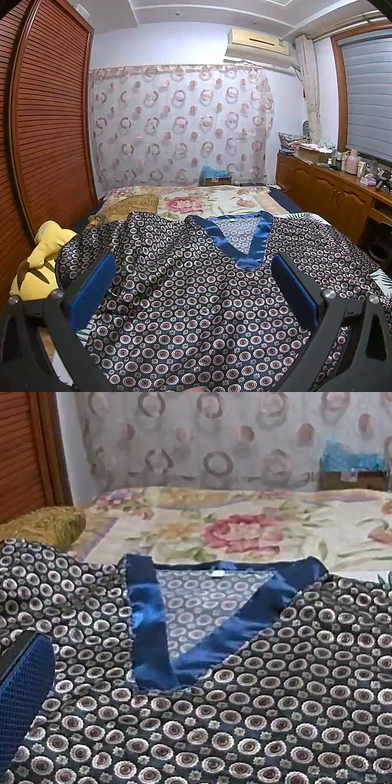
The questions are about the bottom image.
**Question:** 300 cm: is the floral bedspread seen at [281, 530] farther than that from the camera? (yes/no)
**Answer:** no

**Question:** 40 cm: is the spot at [214, 762] farther than that from the camera? (yes/no)
**Answer:** no

**Question:** 500 cm: is the spot at [303, 477] farther than that from the camera? (yes/no)
**Answer:** no

